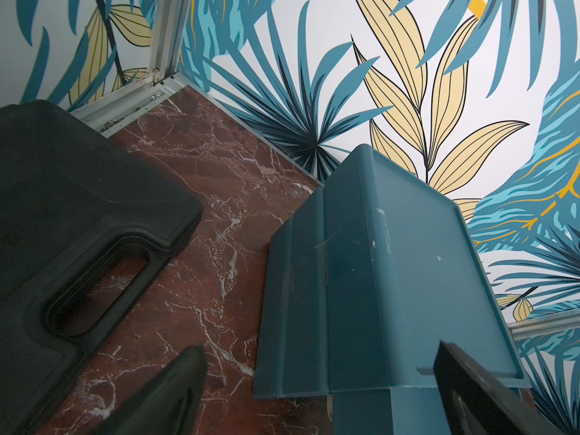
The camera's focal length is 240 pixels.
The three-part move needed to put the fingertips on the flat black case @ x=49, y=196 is 23.6 centimetres left, 0.7 centimetres up and 13.4 centimetres forward.
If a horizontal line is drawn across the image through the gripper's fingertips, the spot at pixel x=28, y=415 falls below it.
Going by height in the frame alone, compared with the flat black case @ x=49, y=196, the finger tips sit lower.
